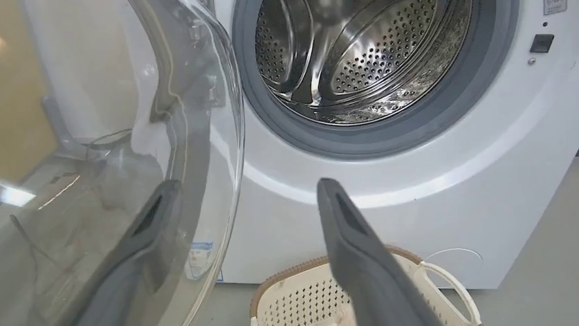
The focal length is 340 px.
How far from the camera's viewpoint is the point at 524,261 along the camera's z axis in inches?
30.33

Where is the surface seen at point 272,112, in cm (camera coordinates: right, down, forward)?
(-2.6, -7.1, 48.5)

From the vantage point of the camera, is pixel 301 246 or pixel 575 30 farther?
pixel 301 246

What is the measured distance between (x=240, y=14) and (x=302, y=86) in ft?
1.50

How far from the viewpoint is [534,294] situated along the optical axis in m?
0.70

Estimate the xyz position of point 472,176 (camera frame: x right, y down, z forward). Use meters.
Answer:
(0.268, 0.021, 0.522)

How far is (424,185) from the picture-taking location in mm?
545

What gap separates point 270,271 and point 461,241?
340mm

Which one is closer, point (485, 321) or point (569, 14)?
point (569, 14)

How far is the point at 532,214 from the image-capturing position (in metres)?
0.57

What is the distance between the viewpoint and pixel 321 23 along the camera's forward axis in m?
0.78

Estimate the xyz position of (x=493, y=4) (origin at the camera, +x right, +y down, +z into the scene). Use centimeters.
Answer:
(23.7, -18.5, 41.2)

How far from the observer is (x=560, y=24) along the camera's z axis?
421 millimetres

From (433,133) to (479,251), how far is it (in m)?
0.26

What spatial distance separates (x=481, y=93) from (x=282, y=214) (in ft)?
1.09

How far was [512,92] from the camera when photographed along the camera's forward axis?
470 millimetres

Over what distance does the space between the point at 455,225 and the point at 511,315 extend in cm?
25.2

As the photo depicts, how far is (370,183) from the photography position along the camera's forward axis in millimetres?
546

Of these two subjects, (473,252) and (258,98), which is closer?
(258,98)

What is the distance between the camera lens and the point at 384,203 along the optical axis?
55.2 cm

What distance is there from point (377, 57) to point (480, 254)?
475 millimetres
